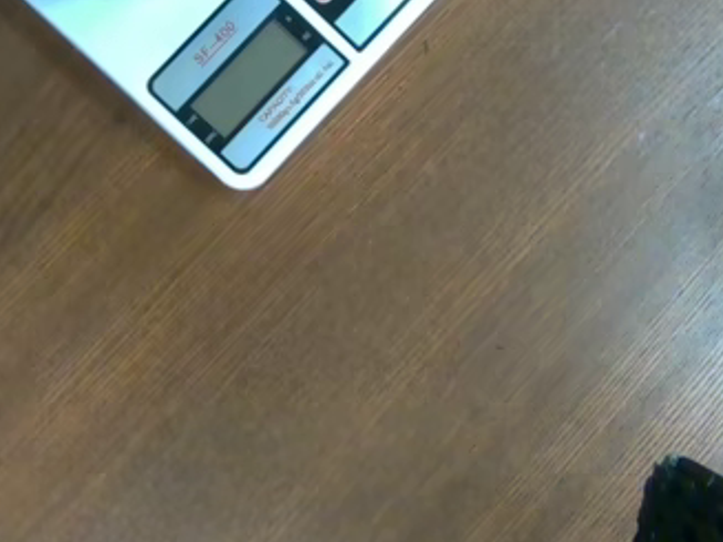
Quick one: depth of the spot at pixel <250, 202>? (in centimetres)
31.3 cm
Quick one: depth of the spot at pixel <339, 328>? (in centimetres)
31.5 cm
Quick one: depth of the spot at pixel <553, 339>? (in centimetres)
32.3 cm
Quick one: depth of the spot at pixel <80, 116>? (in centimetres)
30.9 cm
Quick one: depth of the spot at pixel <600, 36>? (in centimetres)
33.1 cm
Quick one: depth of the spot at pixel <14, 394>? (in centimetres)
30.1 cm
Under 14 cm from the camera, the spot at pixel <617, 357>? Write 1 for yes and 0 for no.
0
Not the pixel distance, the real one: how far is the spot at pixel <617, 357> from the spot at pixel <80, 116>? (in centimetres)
26.0 cm
